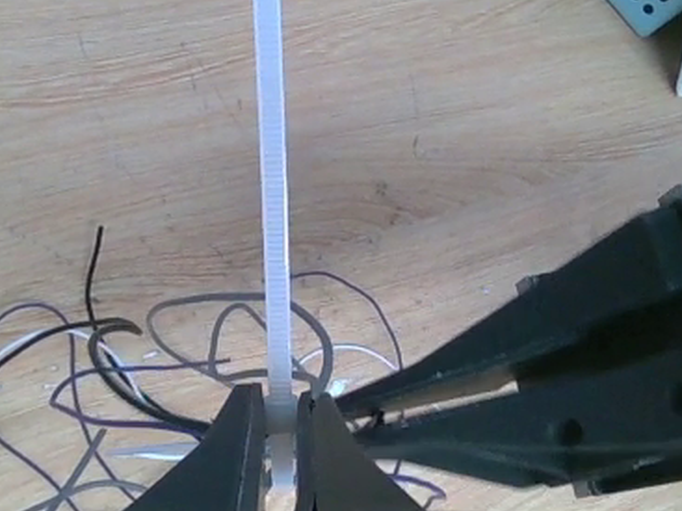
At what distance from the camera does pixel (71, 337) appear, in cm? The camera is separated from pixel (71, 337) by 36.7 centimetres.
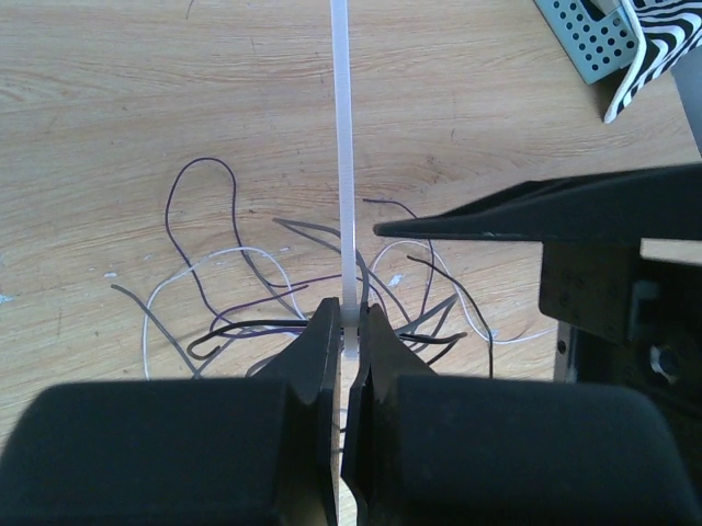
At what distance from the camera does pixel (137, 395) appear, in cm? The camera is separated from pixel (137, 395) by 3.4 centimetres.
